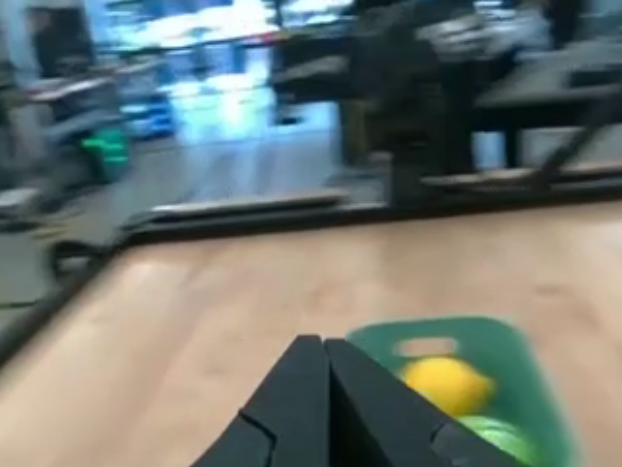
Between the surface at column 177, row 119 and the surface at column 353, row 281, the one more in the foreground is the surface at column 353, row 281.
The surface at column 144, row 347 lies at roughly 53.7 cm from the camera.
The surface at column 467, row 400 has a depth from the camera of 35.0 cm.
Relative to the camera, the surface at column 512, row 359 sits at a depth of 35.9 cm.
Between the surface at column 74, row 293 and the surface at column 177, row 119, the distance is 467.8 cm.
